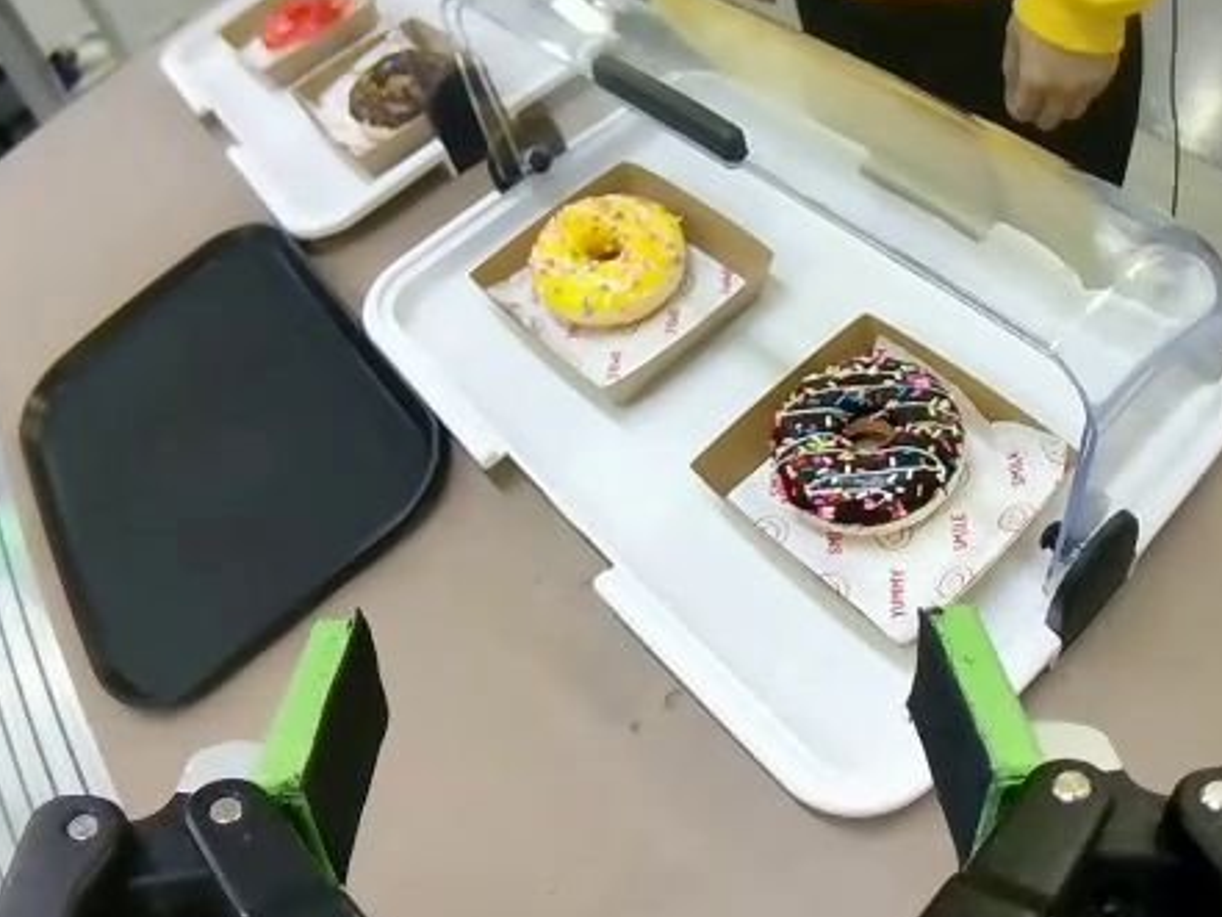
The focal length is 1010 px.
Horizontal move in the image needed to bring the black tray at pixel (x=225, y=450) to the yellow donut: right.
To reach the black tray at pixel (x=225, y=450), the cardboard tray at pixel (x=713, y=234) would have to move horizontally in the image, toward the left.
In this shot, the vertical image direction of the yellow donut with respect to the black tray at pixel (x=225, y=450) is up.
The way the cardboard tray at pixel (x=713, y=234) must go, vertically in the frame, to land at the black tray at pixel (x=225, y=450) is down.
